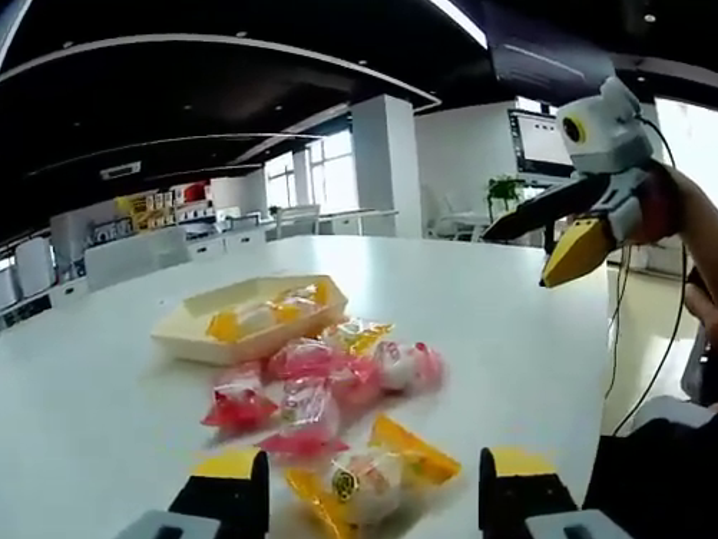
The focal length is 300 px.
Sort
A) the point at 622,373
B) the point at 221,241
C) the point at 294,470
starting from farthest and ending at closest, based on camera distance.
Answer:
the point at 221,241 > the point at 622,373 > the point at 294,470

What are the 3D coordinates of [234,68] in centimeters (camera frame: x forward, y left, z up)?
(267.4, 142.7, 233.3)

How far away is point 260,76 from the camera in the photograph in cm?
302.7

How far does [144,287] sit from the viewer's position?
25.78 inches

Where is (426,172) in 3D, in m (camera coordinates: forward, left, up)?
(4.926, -1.130, 1.679)

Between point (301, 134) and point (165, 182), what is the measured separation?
3.343 metres

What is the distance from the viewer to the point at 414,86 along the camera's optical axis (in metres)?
3.836

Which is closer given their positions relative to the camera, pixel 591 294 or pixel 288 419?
pixel 288 419

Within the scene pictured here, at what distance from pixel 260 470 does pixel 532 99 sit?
952 millimetres

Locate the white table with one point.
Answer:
(63,443)

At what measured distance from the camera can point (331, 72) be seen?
324.6cm

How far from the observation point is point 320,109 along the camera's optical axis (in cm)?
450.8

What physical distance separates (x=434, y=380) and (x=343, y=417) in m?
0.068

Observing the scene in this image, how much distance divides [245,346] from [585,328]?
0.299 metres

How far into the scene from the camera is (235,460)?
84 mm

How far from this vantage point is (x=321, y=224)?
310.4 centimetres

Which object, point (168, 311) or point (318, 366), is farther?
point (168, 311)

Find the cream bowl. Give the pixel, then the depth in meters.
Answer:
[250, 318], 0.223 meters

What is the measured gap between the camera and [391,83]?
3665 mm
